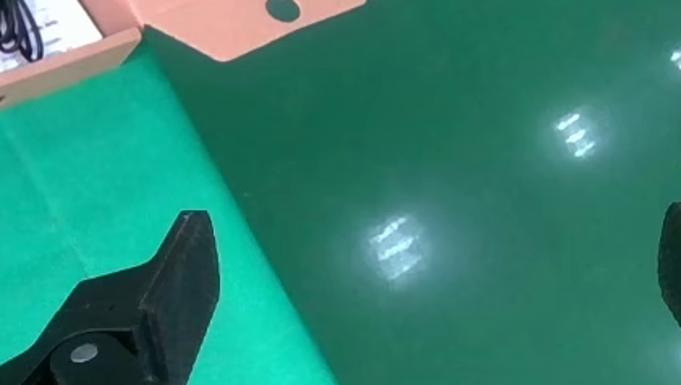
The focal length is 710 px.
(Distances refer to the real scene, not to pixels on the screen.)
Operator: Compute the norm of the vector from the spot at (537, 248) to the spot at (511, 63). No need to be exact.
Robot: 16 cm
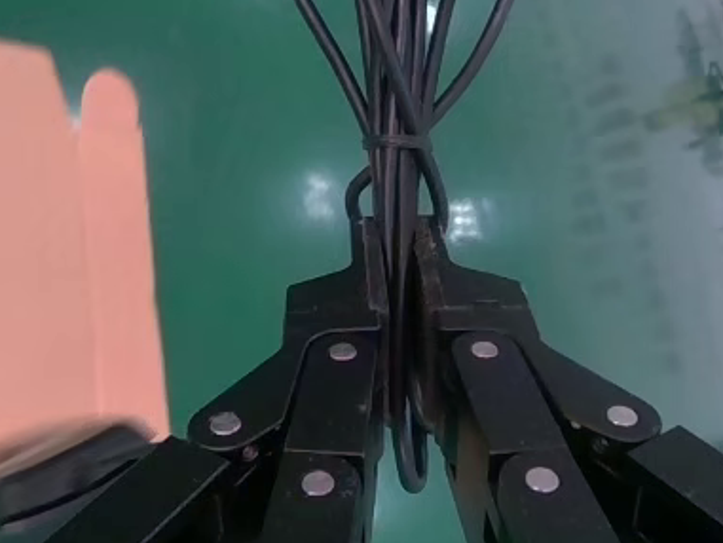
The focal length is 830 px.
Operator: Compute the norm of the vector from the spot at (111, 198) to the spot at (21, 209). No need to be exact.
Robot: 7 cm
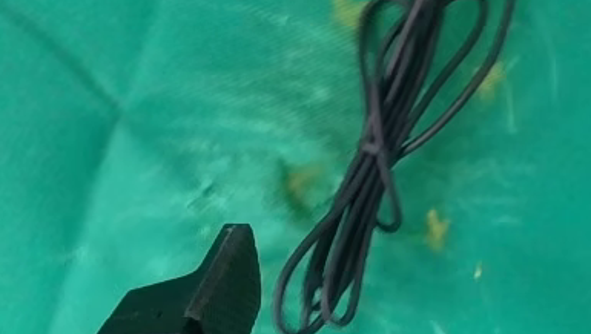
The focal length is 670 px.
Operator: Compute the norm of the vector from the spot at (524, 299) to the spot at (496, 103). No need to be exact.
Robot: 8 cm
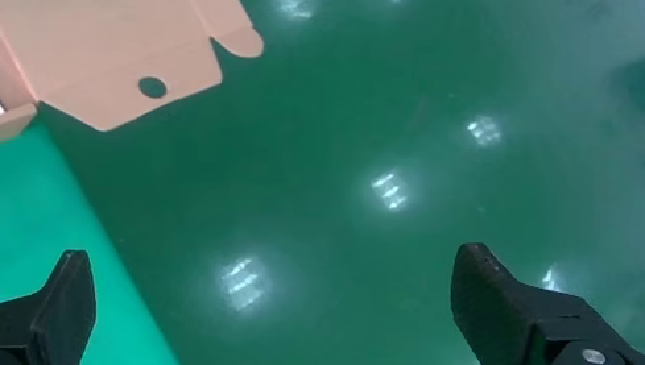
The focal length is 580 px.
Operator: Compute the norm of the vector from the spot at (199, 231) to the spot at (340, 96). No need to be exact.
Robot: 25 cm
